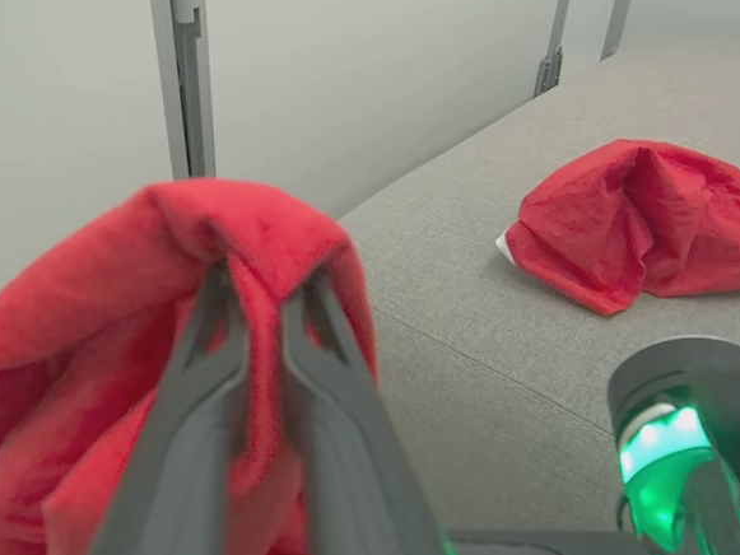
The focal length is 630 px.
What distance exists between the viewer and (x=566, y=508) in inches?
17.37

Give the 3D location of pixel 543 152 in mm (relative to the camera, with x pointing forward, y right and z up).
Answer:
(697, 186, 137)

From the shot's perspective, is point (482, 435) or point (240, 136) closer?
point (482, 435)

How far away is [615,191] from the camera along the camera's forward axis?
0.47m

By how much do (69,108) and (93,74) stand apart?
4.3cm

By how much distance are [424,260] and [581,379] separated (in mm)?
157

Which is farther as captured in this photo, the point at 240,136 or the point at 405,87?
the point at 405,87

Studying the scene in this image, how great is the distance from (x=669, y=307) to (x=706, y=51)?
692mm

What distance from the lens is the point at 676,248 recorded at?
1.549 ft

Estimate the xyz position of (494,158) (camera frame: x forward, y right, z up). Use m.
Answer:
(0.698, 0.135, 0.131)

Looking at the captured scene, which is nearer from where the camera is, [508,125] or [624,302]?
[624,302]

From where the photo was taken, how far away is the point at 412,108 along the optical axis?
1120 mm

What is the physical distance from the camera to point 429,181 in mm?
664

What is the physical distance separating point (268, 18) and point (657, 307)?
0.55 m

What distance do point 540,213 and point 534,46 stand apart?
1082mm

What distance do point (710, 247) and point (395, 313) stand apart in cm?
22.9

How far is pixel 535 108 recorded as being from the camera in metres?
0.84

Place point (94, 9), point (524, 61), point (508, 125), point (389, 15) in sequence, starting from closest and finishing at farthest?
point (94, 9) → point (508, 125) → point (389, 15) → point (524, 61)

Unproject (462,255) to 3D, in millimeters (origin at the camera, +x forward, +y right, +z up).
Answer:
(542, 77, 20)

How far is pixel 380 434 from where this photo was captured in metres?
0.07

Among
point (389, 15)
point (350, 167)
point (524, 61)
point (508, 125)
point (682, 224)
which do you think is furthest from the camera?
point (524, 61)

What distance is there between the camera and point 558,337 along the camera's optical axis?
1.549 feet

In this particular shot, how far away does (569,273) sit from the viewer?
493 mm
